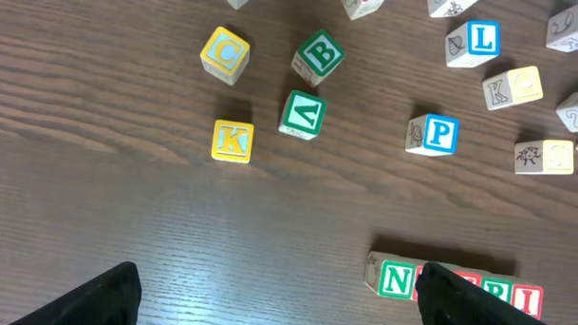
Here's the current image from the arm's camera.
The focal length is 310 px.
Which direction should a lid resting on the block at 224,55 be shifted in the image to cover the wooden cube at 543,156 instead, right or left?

right

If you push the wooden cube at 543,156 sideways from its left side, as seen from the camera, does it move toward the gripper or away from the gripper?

away from the gripper

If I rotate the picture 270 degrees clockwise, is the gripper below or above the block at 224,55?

above

